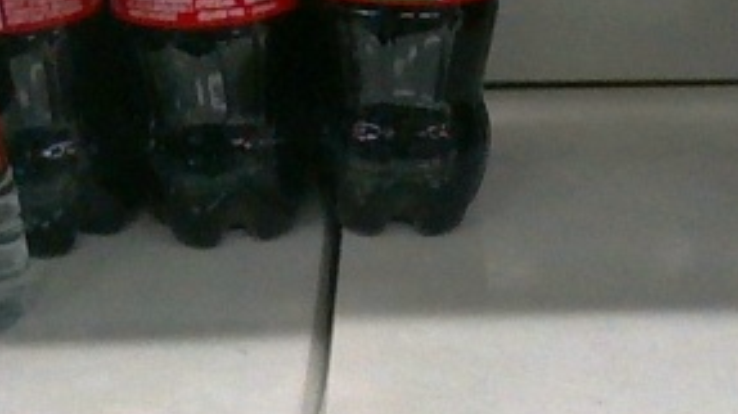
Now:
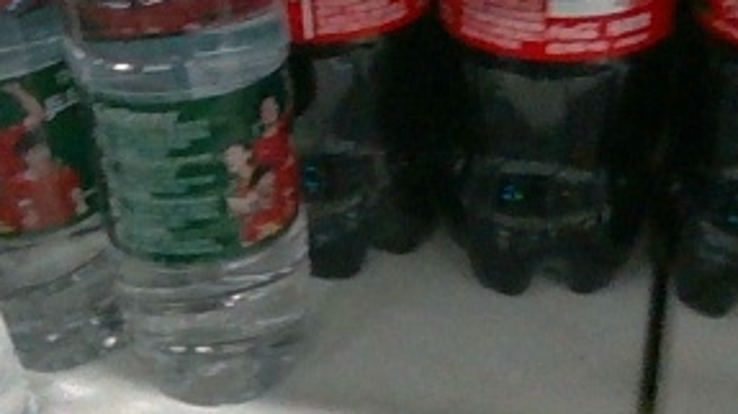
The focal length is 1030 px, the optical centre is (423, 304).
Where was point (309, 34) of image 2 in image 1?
[0, 25]
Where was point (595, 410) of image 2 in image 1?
[283, 307]
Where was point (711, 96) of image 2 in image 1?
[332, 48]
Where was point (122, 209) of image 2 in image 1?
out of view
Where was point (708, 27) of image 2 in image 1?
out of view
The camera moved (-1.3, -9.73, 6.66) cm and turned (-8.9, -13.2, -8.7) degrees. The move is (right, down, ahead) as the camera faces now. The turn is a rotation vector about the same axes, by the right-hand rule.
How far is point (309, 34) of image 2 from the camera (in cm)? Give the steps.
Match in image 1: (0, 25)
Lens distortion: small
Without the rotation = (0, 25) rotated by (8.9, 13.2, 8.7) degrees = (299, -177)
Shift in y = -177 - 34 = -211 px
Pixels from centre = -177 - 304 = -481 px
Depth = (focal length · move down - pixels from centre · move ahead) / shift = (1030 · (-9.73) - (-481) · 6.66) / (-211) = (-10021.9 - (-3203.46)) / (-211) = -6818.44 / (-211) = 32.3 cm
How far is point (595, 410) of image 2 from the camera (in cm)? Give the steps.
Match in image 1: (283, 307)
Lens distortion: small
Without the rotation = (283, 307) rotated by (8.9, 13.2, 8.7) degrees = (534, 143)
Shift in y = 143 - 410 = -267 px
Pixels from centre = 143 - 304 = -161 px
Depth = (focal length · move down - pixels from centre · move ahead) / shift = (1030 · (-9.73) - (-161) · 6.66) / (-267) = (-10021.9 - (-1072.26)) / (-267) = -8949.64 / (-267) = 33.5 cm
